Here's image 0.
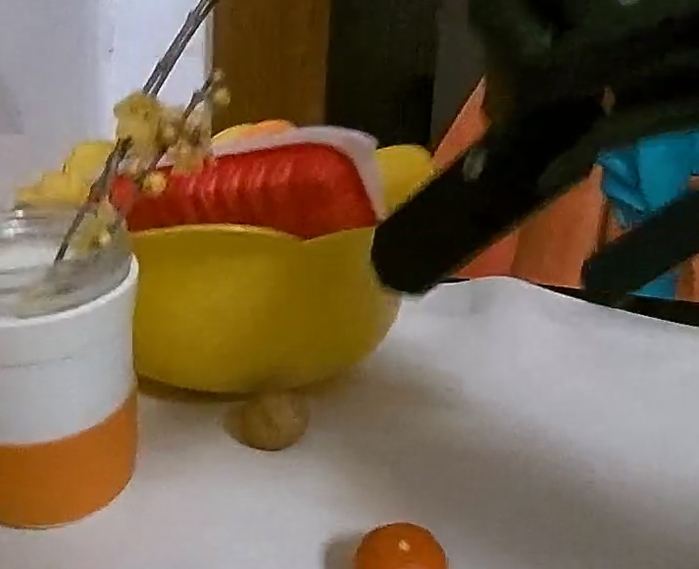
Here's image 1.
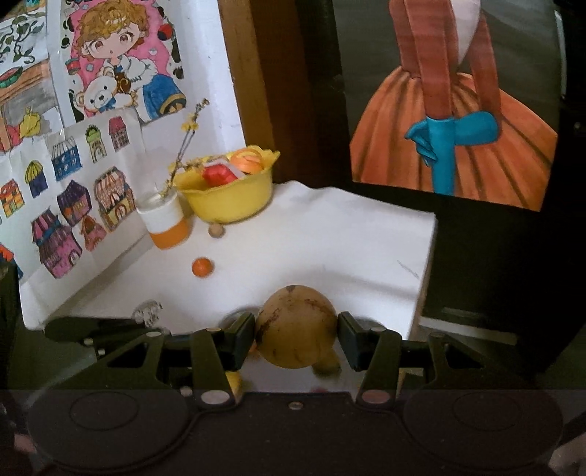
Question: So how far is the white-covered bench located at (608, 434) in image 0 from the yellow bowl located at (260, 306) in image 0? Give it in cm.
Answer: 18.5 centimetres

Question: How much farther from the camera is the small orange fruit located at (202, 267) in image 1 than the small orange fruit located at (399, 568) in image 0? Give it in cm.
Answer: 18.1 centimetres

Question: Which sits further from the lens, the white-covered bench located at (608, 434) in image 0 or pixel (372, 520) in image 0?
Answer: the white-covered bench located at (608, 434) in image 0

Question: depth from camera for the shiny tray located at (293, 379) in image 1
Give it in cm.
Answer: 25.8 centimetres

